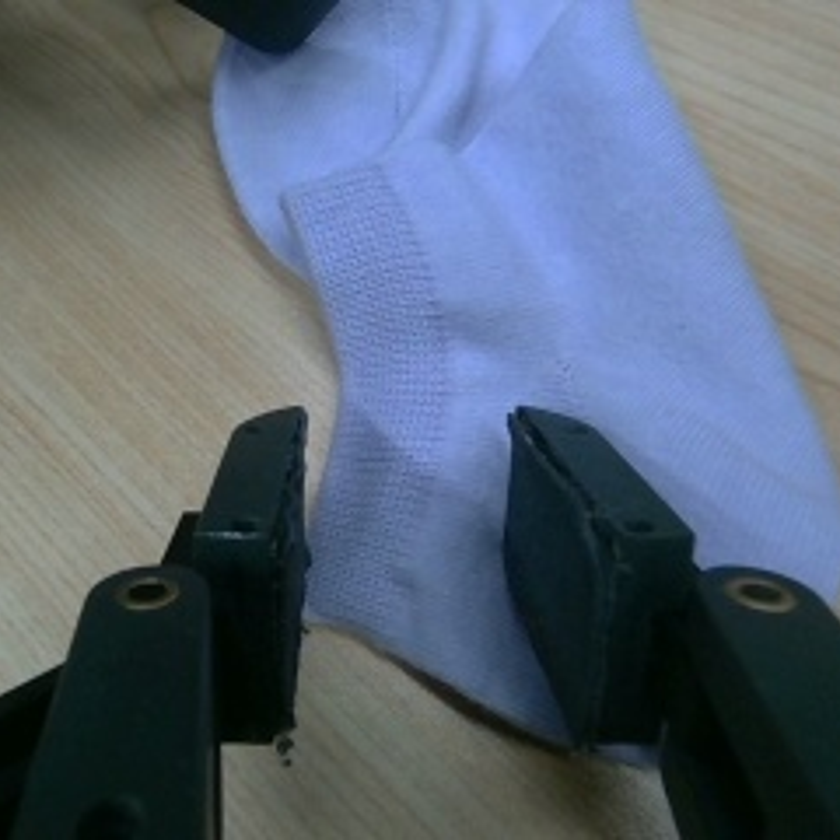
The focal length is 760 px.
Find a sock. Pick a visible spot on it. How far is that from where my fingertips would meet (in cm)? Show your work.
Where the fingertips would meet: at (405, 463), depth ≈ 11.2 cm
Sock: at (474, 183), depth ≈ 11.5 cm
Ahead = object depth − fingertip depth = 11.5 − 11.2 = 0.3 cm
Right of the fingertips ≈ 1.1 cm
Down from the fingertips ≈ -4.2 cm
Distance = √(ahead² + right² + down²) = √(0.3² + 1.1² + (-4.2)²) = 4.4 cm
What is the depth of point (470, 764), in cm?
10.1
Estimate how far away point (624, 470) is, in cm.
7.8
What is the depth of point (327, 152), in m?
0.139
